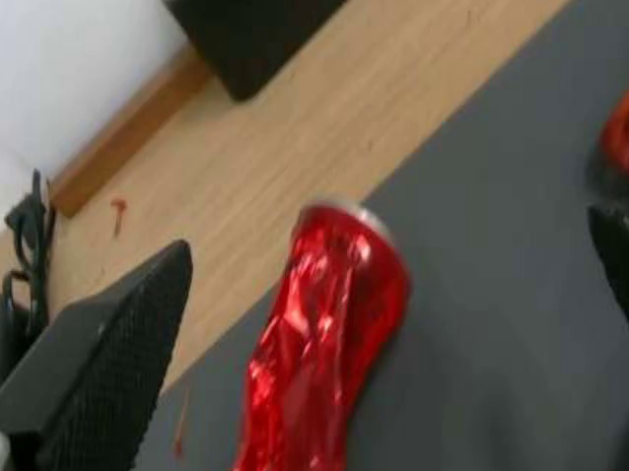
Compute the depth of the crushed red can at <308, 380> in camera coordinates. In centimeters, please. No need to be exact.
Roughly 17 cm
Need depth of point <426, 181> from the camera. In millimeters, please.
Roughly 243 mm
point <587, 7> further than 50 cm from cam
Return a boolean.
False
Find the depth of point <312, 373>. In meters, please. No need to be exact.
Roughly 0.17 m
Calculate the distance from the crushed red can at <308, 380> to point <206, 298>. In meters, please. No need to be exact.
Roughly 0.14 m
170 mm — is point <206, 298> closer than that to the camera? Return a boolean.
False
